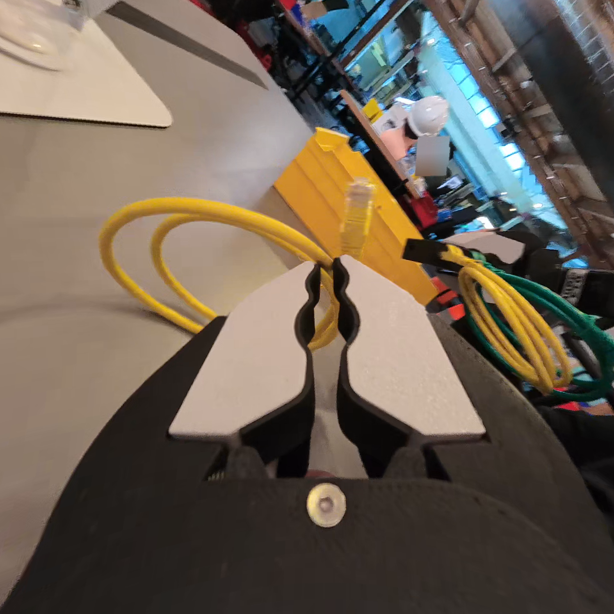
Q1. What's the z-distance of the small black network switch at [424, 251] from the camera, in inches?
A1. 12

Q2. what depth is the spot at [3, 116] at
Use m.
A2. 0.20

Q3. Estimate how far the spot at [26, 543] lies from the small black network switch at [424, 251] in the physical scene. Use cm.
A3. 32

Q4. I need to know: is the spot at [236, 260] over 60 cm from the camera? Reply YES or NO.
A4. NO

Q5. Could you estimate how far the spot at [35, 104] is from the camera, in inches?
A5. 9

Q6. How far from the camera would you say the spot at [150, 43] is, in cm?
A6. 40

